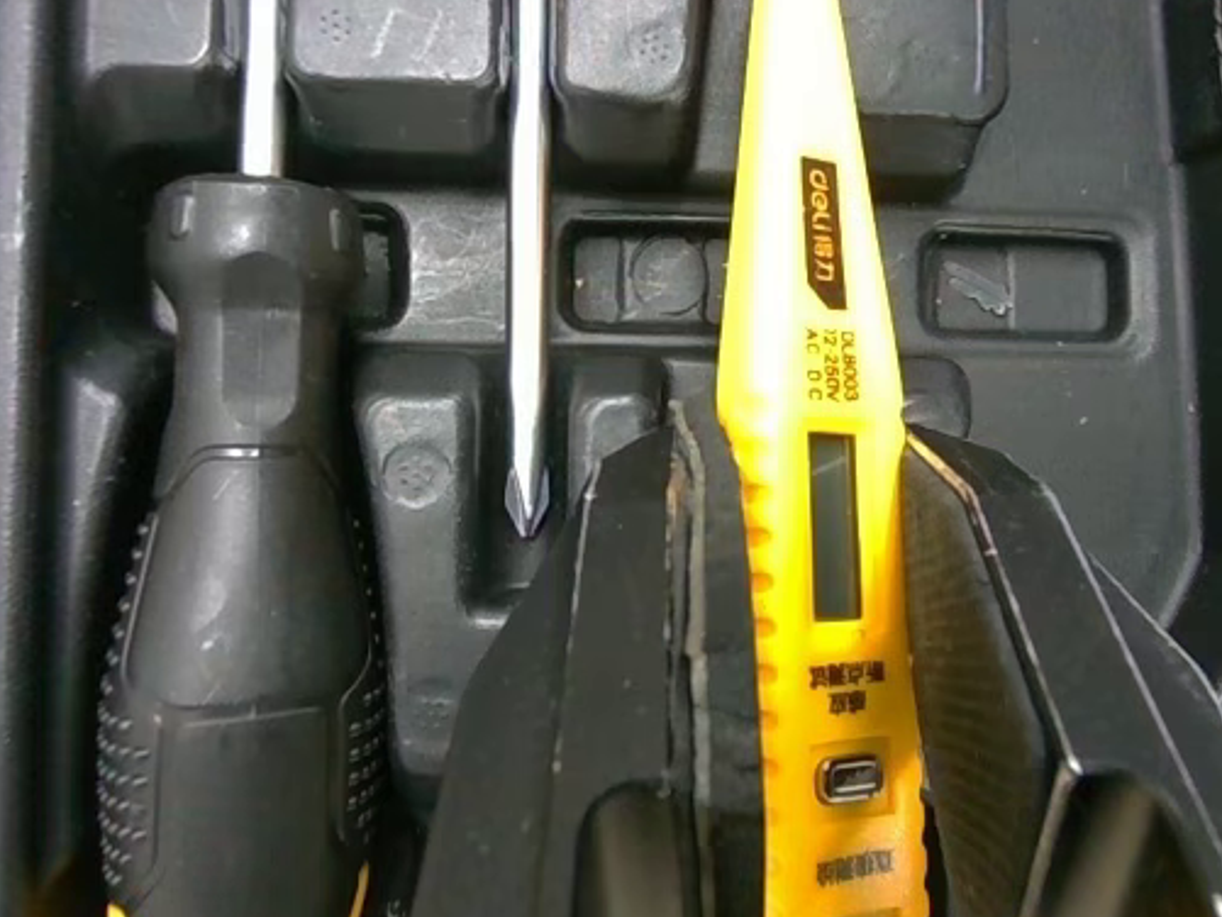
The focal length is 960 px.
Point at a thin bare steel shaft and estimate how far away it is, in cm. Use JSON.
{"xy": [528, 201], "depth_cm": 10.6}
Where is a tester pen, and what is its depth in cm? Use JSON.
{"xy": [801, 201], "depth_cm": 9.6}
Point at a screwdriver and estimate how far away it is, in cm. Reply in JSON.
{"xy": [240, 637], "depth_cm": 8.9}
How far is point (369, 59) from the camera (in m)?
0.097
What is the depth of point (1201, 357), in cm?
12.2
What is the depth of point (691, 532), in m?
0.076
